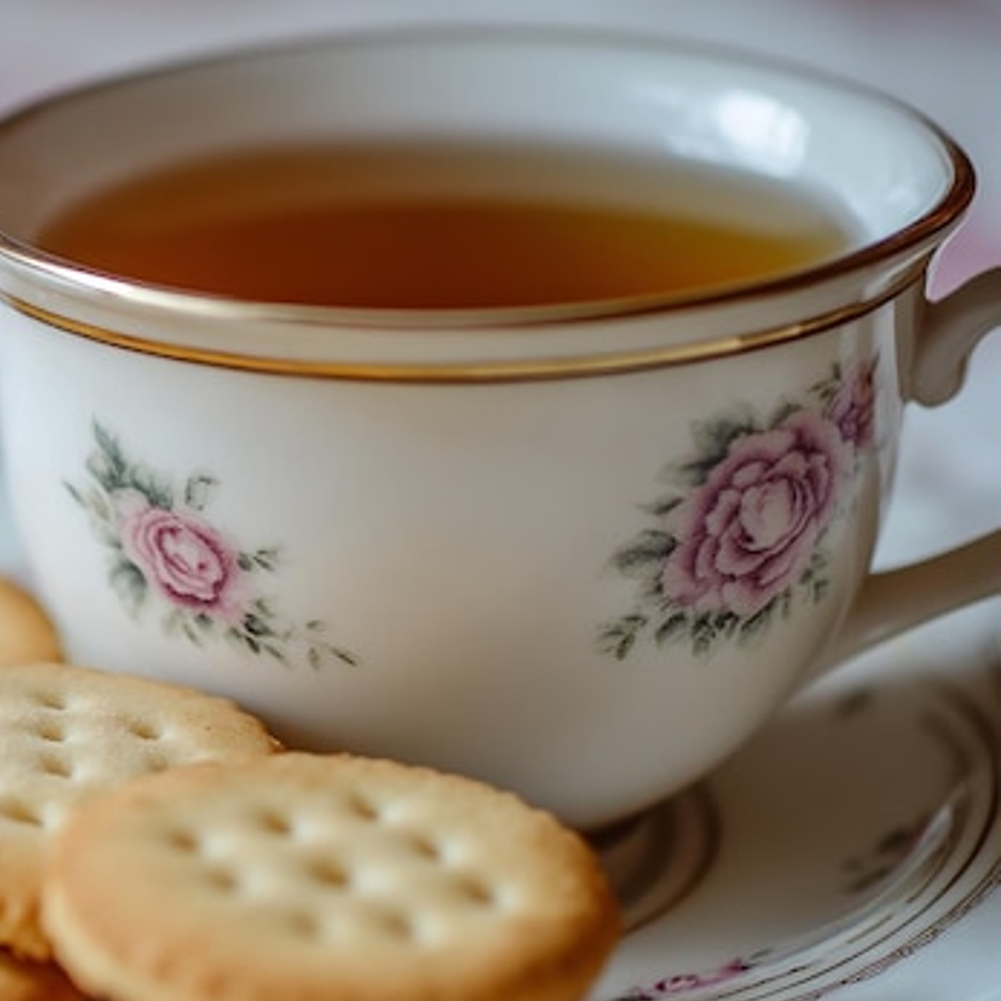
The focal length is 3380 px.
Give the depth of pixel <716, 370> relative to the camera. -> 32.1 centimeters
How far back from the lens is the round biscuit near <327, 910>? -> 30.0 centimeters
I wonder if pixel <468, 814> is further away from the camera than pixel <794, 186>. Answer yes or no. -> no
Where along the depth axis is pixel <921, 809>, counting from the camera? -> 36.4 centimeters
